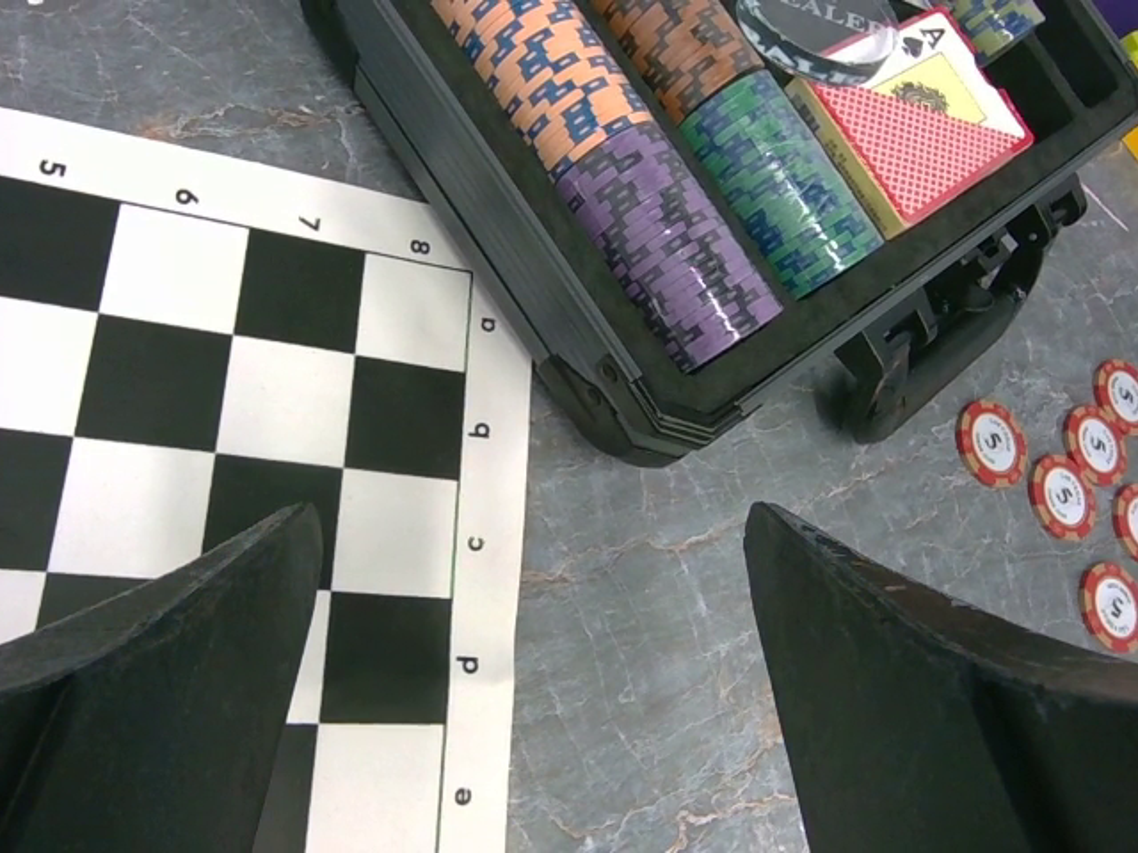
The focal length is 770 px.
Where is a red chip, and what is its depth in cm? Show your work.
Pixel: (1092, 439)
Edges: (1070, 413), (1121, 475)
Size in the image = √((1121 - 1070)² + (475 - 413)²) = 80 px
Physical size ≈ 4.0 cm
Distance = focal length · physical size / size in the image = 770 · 4.0 / 80 = 38.5 cm
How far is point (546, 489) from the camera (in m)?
0.26
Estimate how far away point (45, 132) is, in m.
0.23
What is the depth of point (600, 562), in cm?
26.1
